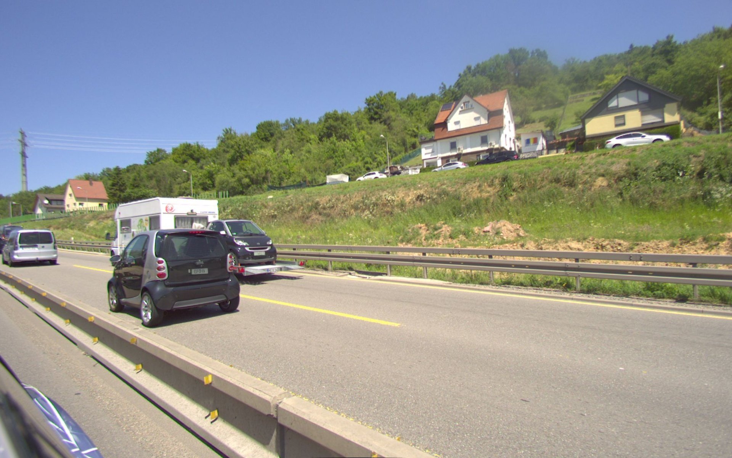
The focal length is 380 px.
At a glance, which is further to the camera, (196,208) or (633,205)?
(633,205)

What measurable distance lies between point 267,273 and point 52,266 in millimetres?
20125

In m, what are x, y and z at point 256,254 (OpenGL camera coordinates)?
(-1.60, -0.40, -5.87)

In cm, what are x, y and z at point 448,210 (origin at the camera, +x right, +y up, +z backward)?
(698, 132, -2991)

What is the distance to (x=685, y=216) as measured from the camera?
19.9 m

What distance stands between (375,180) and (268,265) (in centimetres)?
3876

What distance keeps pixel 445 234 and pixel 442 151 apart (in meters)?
40.3

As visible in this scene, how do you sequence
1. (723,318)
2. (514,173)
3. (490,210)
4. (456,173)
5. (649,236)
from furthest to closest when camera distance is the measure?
1. (456,173)
2. (514,173)
3. (490,210)
4. (649,236)
5. (723,318)

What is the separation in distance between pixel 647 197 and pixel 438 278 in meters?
17.7

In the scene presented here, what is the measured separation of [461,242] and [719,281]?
12709 mm

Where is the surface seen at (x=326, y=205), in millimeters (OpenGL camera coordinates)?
(-3512, 2288, -39416)

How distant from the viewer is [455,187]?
34.3m

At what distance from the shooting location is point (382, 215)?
34.4m

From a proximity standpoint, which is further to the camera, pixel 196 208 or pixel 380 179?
pixel 380 179

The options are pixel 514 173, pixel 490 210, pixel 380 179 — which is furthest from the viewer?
pixel 380 179

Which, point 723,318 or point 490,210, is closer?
point 723,318

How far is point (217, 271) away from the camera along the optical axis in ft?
17.7

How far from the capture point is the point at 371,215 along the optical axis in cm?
3547

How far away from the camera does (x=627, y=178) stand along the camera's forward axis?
2439 centimetres

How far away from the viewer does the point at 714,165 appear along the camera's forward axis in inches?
864

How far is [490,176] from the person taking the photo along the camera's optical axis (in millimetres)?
33439

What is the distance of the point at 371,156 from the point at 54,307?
70.5 meters

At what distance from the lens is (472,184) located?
33265 mm
